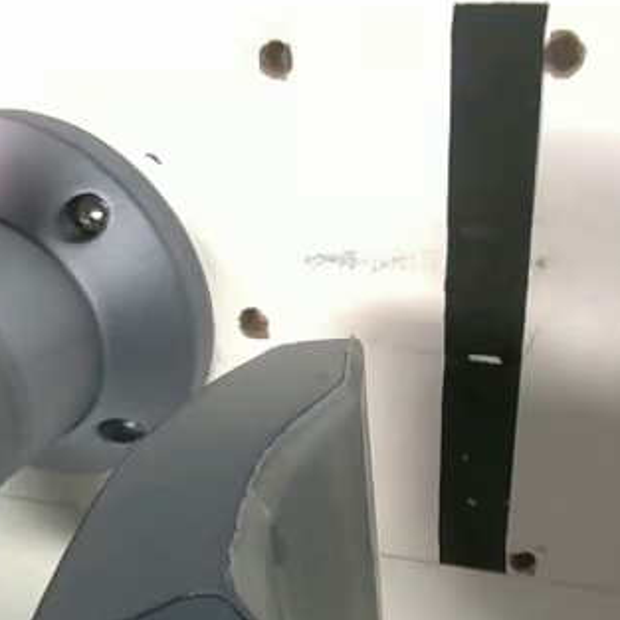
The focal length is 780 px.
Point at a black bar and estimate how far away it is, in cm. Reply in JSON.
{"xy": [500, 40], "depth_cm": 16.3}
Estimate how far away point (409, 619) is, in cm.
24.7
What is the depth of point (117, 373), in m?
0.20
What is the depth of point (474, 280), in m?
0.19
